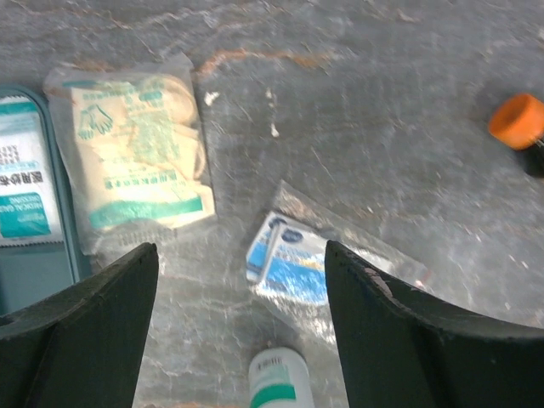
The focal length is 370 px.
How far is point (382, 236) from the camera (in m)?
0.258
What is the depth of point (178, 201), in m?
0.247
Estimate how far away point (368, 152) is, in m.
0.247
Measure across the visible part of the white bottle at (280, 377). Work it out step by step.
True span ≈ 4.2 cm
Endpoints: (249, 377), (308, 377)
Span in pixels = 308 - 249 = 59 px
